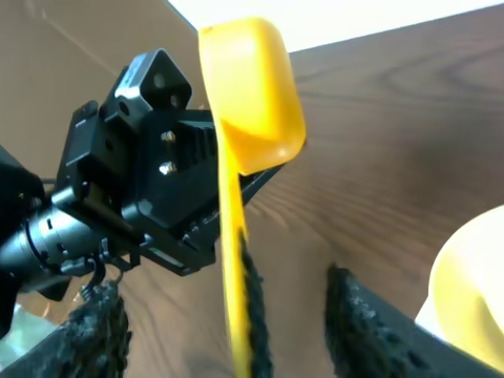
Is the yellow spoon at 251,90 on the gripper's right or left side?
right
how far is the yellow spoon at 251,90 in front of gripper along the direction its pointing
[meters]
0.049
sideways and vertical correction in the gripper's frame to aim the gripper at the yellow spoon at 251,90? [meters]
right 0.013 and up 0.053
